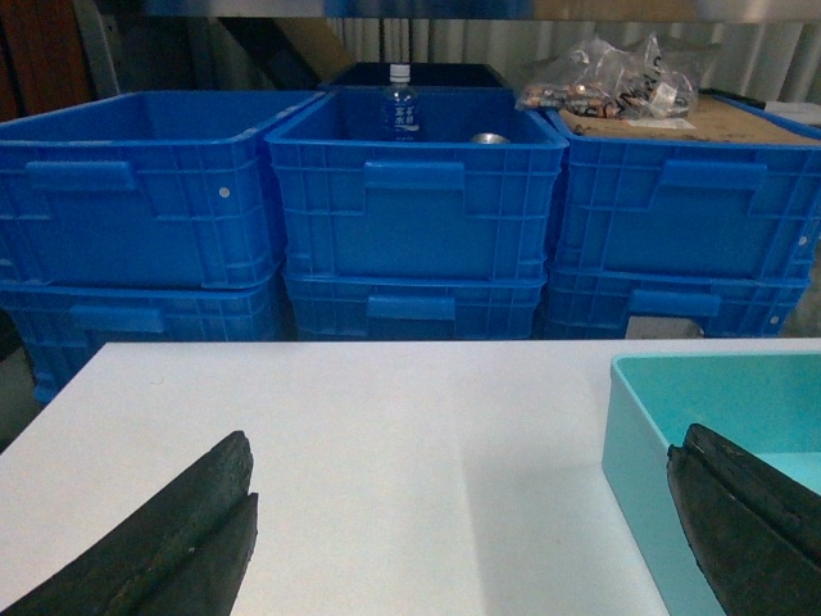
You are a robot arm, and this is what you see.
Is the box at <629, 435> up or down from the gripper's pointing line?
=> Go down.
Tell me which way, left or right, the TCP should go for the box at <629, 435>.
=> From what I can see, right.
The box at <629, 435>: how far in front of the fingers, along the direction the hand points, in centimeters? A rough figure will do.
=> I'd say 19 cm.
